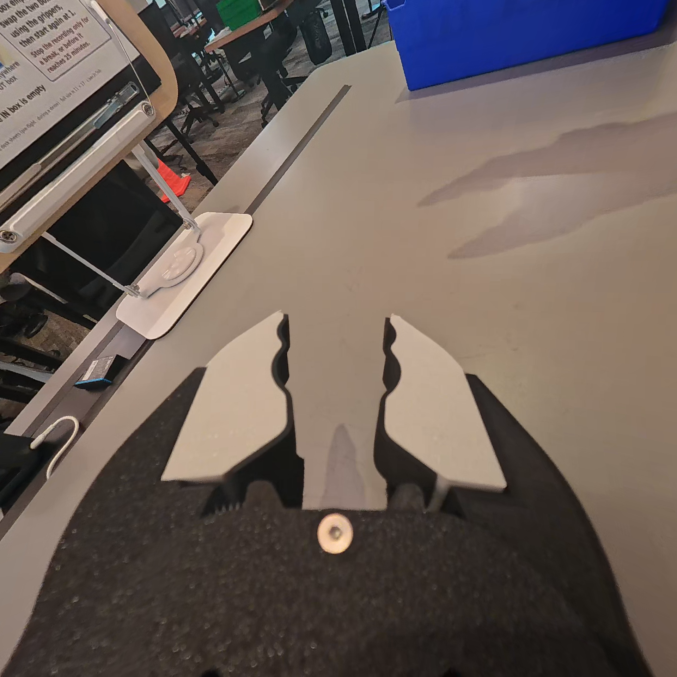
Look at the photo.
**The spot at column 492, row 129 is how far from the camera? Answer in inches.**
12.2 in.

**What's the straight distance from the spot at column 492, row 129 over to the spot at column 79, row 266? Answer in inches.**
46.2 in.

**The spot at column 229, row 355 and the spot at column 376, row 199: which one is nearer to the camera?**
The spot at column 229, row 355.

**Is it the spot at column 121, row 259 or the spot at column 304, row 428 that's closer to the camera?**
The spot at column 304, row 428.

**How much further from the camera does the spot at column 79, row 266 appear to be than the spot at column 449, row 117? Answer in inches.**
22.1 in.

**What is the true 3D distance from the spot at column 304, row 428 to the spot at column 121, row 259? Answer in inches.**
44.5 in.

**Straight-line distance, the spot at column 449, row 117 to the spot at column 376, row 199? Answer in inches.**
5.9 in.

